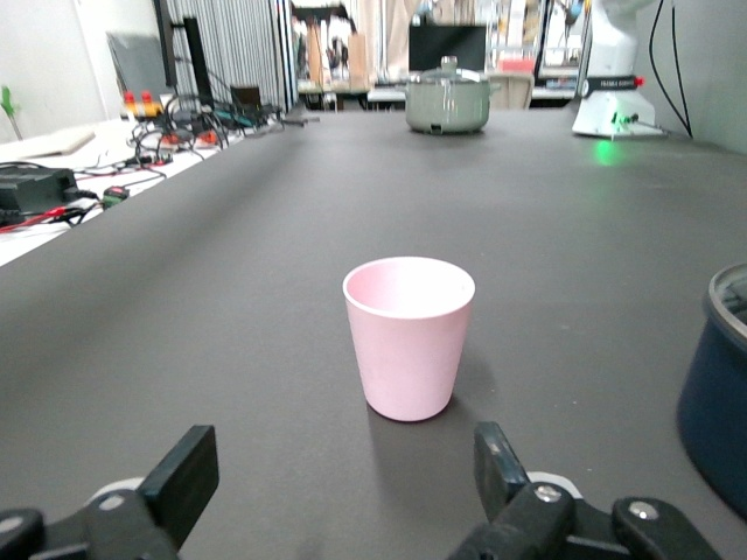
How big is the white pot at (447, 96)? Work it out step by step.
True size ~ 23.1 cm
Opposite edges: (406, 97), (489, 93)
Apparent size = sqrt((489 - 406)**2 + (97 - 93)**2) = 83 px
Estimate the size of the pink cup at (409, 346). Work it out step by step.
True size ~ 10.1 cm
Opposite edges: (409, 257), (409, 420)
Apparent size = 420 - 257 = 163 px
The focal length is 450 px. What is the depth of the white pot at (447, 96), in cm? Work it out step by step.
Depth = focal length * true size / apparent size = 450 * 23.1 / 83 = 125.2 cm
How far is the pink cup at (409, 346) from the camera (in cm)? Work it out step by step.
Depth = focal length * true size / apparent size = 450 * 10.1 / 163 = 27.9 cm
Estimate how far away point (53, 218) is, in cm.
66.2
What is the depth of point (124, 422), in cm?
28.1
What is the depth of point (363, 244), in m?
0.540
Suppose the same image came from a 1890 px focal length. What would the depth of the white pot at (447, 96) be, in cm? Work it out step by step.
Depth = focal length * true size / apparent size = 1890 * 23.1 / 83 = 526.0 cm
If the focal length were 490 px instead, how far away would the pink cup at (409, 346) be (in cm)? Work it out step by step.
Depth = focal length * true size / apparent size = 490 * 10.1 / 163 = 30.4 cm
